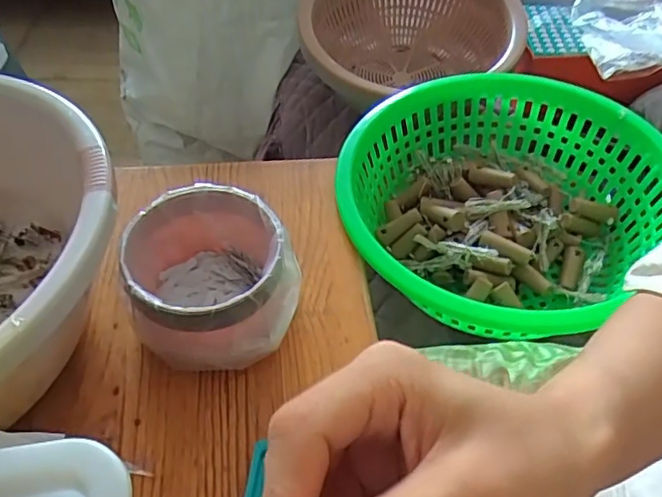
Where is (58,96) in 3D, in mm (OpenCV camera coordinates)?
(-209, -117, 442)

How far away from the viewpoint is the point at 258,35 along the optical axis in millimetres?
825

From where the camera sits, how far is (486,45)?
0.826m

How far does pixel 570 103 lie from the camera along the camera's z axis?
0.629m

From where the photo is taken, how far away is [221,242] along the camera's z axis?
49.2 centimetres

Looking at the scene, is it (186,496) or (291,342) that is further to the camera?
(291,342)

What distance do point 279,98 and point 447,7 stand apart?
272 millimetres

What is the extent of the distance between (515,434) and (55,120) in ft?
1.311

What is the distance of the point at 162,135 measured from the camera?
1.013 m

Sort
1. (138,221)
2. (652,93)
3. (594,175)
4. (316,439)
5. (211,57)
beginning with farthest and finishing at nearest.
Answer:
(211,57), (652,93), (594,175), (138,221), (316,439)

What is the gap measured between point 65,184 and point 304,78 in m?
0.450

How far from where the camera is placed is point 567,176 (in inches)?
25.66

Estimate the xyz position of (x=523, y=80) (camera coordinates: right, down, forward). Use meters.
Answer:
(0.212, -0.186, 0.639)

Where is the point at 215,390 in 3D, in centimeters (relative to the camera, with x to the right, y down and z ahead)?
(-8.6, 10.5, 43.9)

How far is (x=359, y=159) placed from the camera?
603mm

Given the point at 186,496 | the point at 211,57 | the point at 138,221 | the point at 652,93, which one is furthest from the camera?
the point at 211,57

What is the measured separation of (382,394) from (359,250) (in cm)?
35.1

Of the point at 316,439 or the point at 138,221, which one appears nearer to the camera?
the point at 316,439

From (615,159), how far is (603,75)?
13.0cm

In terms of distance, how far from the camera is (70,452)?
283 mm

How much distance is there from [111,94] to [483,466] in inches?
59.38

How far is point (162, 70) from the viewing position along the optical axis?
0.850 meters

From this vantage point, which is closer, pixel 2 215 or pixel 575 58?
pixel 2 215
